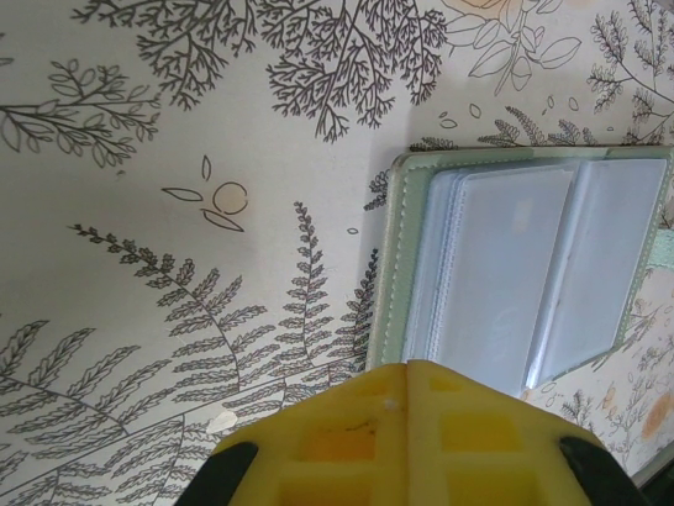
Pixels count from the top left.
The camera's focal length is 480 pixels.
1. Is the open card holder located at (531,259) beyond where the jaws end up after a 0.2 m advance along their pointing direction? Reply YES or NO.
NO
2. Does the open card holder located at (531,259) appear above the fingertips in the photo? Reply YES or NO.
YES
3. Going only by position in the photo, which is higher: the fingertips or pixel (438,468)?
the fingertips
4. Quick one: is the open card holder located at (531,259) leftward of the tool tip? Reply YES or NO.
NO
